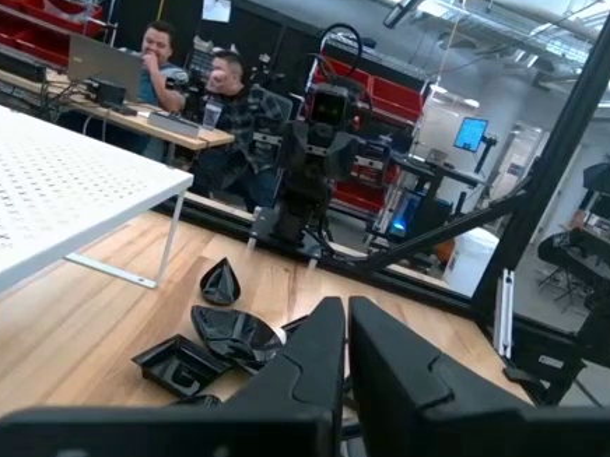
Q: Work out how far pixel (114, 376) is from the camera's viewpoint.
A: 36.5 cm
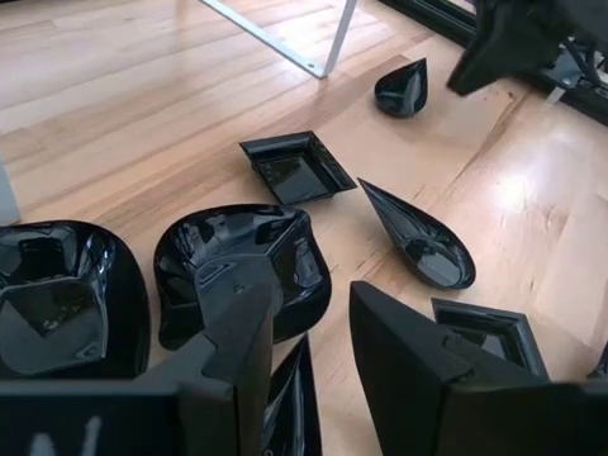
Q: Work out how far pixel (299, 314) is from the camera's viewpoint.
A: 20.8 cm
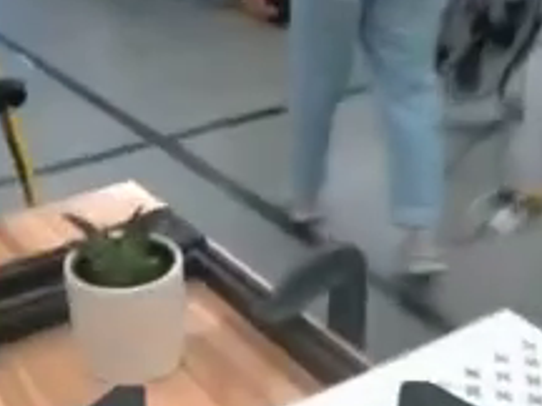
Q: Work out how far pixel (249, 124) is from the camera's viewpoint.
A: 321.3 cm
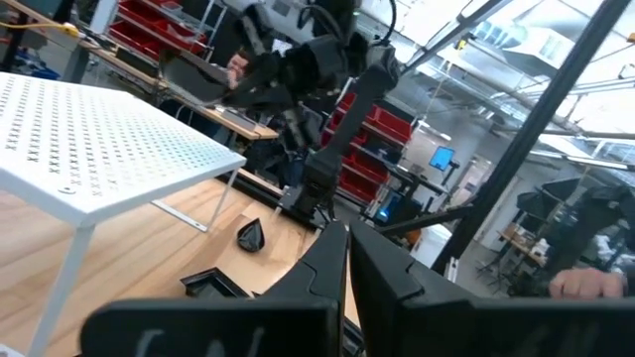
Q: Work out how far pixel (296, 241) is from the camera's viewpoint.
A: 68.0 cm
